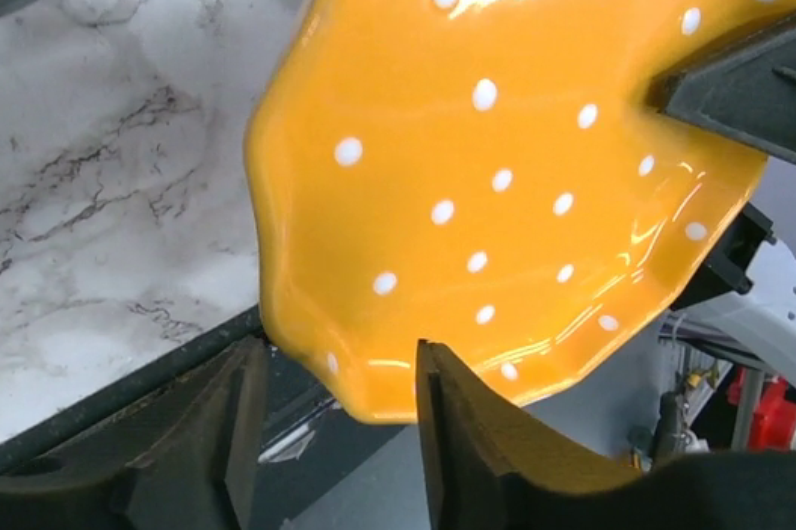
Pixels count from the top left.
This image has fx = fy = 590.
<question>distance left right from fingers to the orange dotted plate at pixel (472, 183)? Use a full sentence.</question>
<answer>Taken left-right from the claw, the orange dotted plate at pixel (472, 183) is located 3.8 cm to the right.</answer>
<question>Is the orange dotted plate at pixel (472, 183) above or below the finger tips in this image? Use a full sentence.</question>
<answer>The orange dotted plate at pixel (472, 183) appears above the finger tips in the image.</answer>
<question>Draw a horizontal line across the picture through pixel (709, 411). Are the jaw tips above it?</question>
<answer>Yes.</answer>
